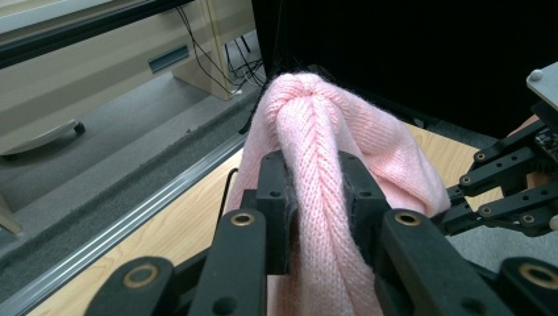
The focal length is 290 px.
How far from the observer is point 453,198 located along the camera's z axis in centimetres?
22.2

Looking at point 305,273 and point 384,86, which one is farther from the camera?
point 384,86

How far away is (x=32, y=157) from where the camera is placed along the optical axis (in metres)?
1.46

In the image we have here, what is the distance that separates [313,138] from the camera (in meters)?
0.09

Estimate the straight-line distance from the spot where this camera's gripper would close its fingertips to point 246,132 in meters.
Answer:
1.40

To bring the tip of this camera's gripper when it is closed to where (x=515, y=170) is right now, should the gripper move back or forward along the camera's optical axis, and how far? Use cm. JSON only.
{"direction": "forward", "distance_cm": 8.7}

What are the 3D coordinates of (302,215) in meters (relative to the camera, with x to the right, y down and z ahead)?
(0.006, 0.016, 0.081)

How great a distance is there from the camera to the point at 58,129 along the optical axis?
1.47 m

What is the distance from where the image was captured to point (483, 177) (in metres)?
0.21

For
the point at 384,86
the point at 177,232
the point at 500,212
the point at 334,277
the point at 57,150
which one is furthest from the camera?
the point at 57,150

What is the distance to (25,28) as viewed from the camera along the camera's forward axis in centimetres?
89.7

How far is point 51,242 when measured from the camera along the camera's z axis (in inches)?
43.29

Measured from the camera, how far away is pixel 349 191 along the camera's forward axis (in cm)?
8.2

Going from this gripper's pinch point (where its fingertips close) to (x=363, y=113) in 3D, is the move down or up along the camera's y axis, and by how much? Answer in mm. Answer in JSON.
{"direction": "up", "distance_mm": 28}

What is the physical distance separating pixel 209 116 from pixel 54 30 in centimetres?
90.4

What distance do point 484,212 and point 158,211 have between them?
3.872 feet

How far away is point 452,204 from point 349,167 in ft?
0.56

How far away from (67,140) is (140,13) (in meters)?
1.06

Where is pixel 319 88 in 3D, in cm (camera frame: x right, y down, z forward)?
(1.6, -2.9, 11.8)

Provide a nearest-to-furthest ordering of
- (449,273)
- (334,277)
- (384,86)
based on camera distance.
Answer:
(449,273) → (334,277) → (384,86)

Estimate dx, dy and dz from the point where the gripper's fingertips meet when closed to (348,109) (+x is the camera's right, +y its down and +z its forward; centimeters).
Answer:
(2.0, -2.8, 1.1)

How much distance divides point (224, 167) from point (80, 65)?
3.145 feet

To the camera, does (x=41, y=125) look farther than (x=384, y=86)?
No

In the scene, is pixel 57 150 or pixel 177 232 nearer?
pixel 177 232

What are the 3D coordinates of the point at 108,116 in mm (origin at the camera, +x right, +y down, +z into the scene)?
(-1008, -246, 1675)

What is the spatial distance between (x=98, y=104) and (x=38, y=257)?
625mm

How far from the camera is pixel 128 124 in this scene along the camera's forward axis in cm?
160.5
